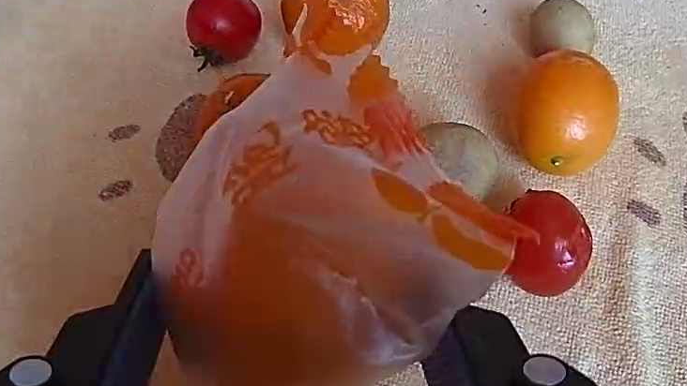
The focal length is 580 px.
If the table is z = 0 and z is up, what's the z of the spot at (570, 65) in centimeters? 3.1 cm
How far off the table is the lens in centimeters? 16.2 cm
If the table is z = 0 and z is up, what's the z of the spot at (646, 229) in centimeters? 0.0 cm
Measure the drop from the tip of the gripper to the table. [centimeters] 3.8 cm
